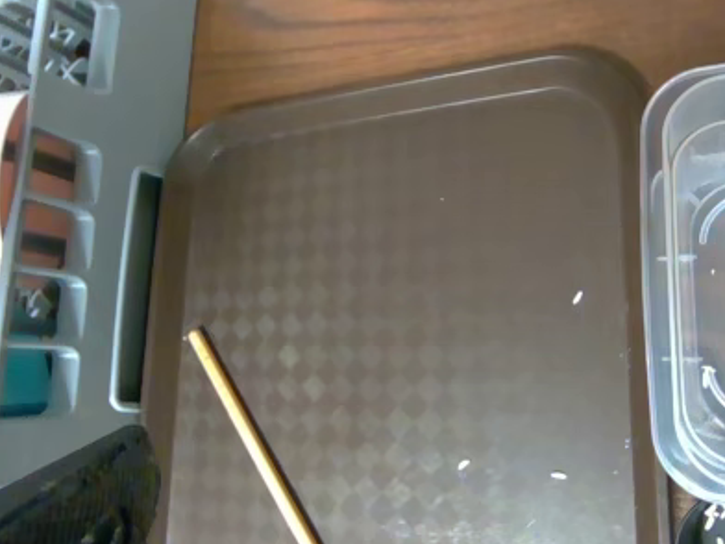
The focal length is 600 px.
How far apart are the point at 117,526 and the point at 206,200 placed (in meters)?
0.333

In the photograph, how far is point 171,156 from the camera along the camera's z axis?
0.422 meters

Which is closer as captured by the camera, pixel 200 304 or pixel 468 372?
pixel 468 372

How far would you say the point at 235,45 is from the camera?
42.1 cm

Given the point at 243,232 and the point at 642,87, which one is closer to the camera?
the point at 642,87

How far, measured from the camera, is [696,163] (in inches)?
9.72

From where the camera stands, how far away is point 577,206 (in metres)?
0.285

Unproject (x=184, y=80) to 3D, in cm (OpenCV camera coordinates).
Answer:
(-12.1, -13.3, 43.4)

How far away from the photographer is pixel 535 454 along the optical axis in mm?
279

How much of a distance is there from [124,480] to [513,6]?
312 millimetres

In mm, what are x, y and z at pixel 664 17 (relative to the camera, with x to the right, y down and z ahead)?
(151, -127, 279)

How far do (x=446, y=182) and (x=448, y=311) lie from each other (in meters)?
0.071

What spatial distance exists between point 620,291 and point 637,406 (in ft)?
0.174

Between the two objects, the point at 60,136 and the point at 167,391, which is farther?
the point at 167,391

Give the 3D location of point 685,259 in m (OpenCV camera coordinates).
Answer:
(0.143, -0.005, 0.249)

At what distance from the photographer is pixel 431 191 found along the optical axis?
327 mm

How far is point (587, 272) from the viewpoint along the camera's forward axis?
279 millimetres

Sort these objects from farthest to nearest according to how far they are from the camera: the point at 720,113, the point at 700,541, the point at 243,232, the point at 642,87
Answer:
the point at 243,232 > the point at 642,87 > the point at 700,541 > the point at 720,113

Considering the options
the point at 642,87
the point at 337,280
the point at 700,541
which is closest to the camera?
the point at 700,541

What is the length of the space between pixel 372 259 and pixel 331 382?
72 millimetres

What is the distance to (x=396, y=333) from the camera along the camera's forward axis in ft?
1.065

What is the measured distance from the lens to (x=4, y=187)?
1.083 ft

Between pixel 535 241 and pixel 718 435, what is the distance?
0.396 ft
